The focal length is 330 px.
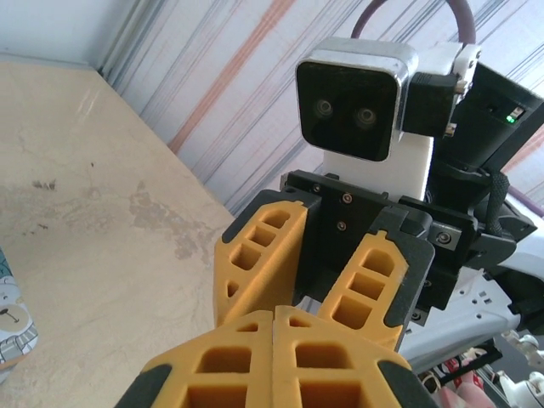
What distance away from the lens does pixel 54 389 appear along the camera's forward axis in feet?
1.050

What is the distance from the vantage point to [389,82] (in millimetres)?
117

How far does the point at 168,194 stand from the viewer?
25.45 inches

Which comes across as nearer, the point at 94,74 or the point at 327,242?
the point at 327,242

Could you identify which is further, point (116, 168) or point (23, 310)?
point (116, 168)

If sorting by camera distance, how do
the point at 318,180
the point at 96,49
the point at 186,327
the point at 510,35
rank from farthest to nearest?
the point at 96,49, the point at 510,35, the point at 186,327, the point at 318,180

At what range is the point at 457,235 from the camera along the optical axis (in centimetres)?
14.8

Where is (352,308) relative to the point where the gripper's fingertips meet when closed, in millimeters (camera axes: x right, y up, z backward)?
(24, 2, -11)

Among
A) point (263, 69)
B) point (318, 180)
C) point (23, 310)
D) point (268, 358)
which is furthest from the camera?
point (263, 69)

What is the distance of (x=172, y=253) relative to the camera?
0.546 metres

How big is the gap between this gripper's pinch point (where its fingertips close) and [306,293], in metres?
0.084

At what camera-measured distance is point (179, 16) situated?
759 mm

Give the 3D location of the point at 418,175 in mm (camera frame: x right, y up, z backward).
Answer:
(68, 13, -151)

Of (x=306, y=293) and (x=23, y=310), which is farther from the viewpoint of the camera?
(x=23, y=310)

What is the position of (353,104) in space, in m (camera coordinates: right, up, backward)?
(0.033, 0.039, -0.130)

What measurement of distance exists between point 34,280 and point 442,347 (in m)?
0.493

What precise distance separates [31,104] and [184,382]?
0.663m

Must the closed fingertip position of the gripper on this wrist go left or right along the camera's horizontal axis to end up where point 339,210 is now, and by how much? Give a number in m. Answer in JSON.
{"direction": "right", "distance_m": 0.032}

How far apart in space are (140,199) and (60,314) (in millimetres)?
252

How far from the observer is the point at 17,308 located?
279mm

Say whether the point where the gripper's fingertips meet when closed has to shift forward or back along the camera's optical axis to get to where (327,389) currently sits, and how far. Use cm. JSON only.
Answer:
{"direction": "back", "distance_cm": 3.5}

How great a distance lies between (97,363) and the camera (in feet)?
1.183

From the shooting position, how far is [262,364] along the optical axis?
2.50 inches

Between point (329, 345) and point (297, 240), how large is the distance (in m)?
0.074

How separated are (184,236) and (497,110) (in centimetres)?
51.3

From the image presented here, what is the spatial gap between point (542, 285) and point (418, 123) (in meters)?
0.371

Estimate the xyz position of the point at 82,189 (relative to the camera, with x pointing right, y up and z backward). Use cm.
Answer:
(-28.8, 2.3, -51.0)
